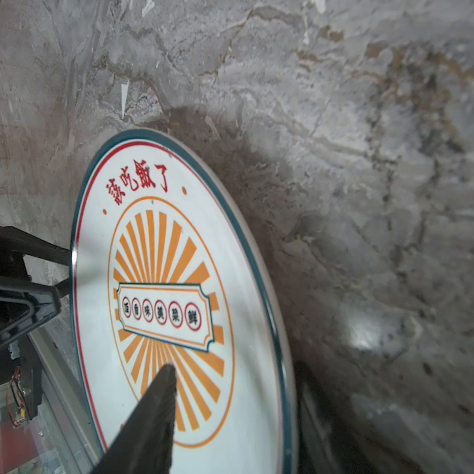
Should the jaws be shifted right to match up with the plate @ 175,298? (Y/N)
N.
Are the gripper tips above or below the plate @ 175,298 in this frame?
Below.
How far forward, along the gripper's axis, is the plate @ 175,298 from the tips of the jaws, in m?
~0.043 metres.
